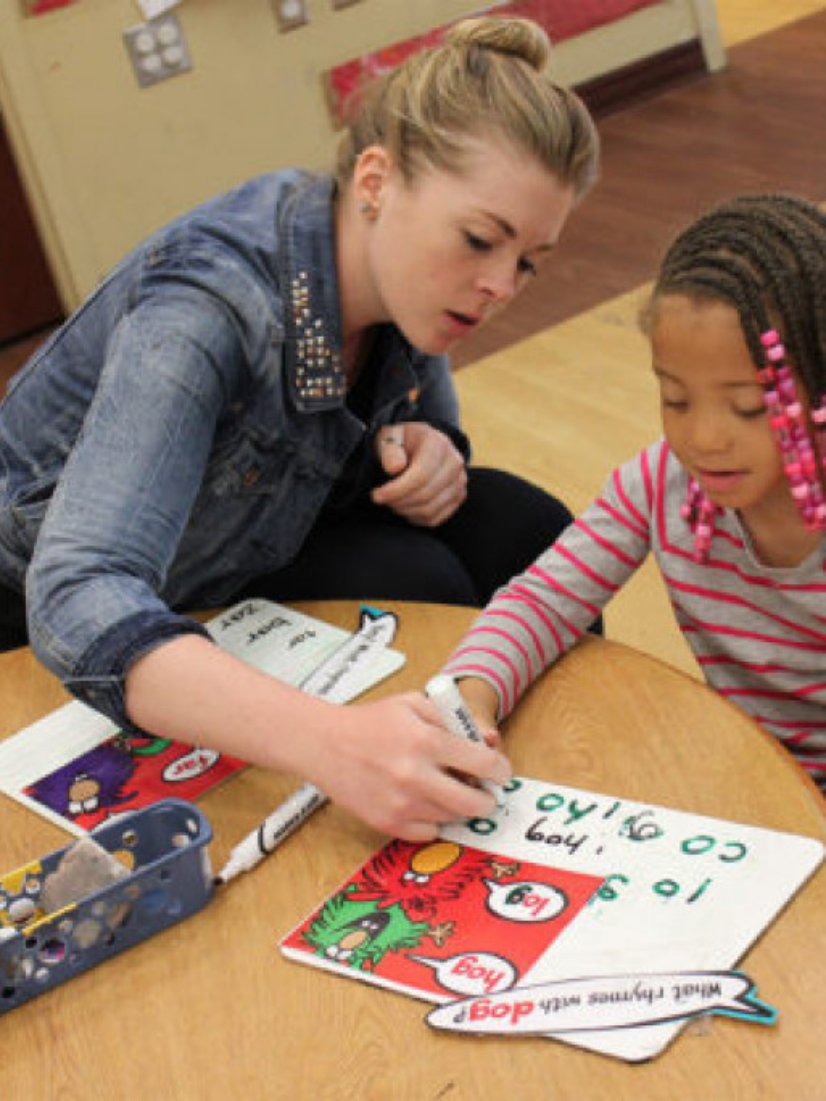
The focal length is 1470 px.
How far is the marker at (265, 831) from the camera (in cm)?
106.2
